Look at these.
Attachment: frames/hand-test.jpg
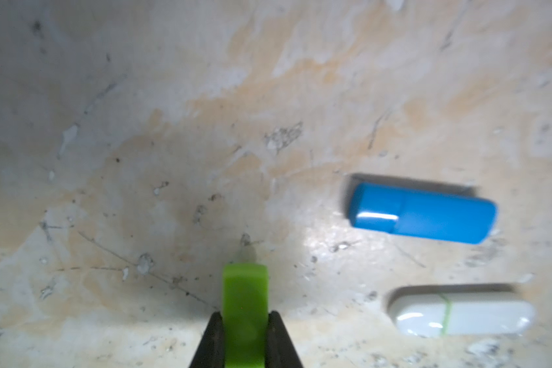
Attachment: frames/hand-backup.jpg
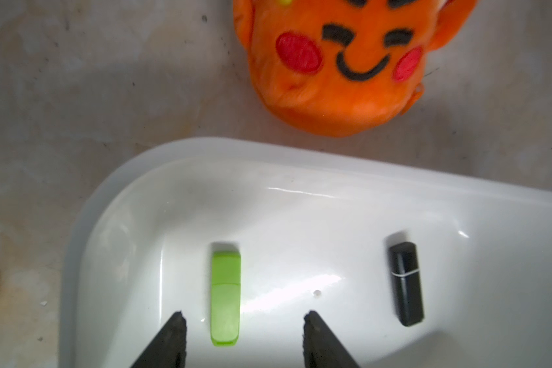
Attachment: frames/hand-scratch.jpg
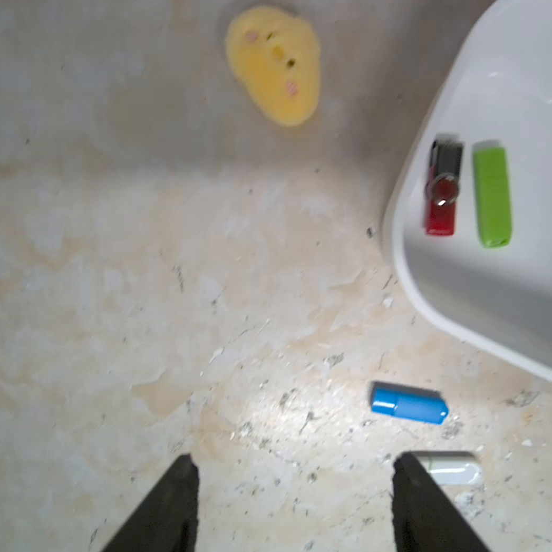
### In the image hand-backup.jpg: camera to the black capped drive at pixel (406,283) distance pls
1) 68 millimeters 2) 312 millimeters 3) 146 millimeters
3) 146 millimeters

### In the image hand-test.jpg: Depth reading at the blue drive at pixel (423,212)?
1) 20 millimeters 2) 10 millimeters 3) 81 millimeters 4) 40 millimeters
3) 81 millimeters

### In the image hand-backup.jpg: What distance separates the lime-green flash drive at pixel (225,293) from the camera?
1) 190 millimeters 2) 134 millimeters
2) 134 millimeters

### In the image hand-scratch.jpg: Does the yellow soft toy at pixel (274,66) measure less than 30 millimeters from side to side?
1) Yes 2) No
2) No

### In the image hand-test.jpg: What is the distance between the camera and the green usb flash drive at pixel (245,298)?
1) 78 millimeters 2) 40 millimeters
1) 78 millimeters

